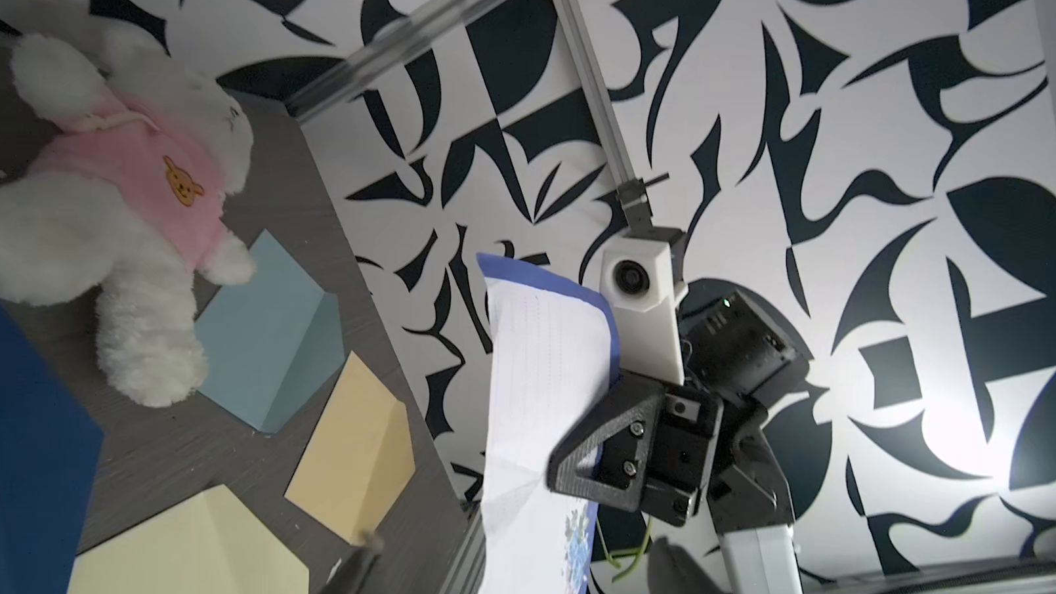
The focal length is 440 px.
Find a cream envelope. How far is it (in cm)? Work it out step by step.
Pixel: (357, 465)
Opposite edges: (328, 527), (391, 393)
Size in the image = sqrt((391 - 328)**2 + (527 - 393)**2) = 148 px
Actual size ~ 21.0 cm
Distance = focal length * actual size / size in the image = 440 * 21.0 / 148 = 62.4 cm
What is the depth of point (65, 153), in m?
0.319
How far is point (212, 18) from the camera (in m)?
0.492
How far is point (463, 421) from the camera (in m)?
0.820
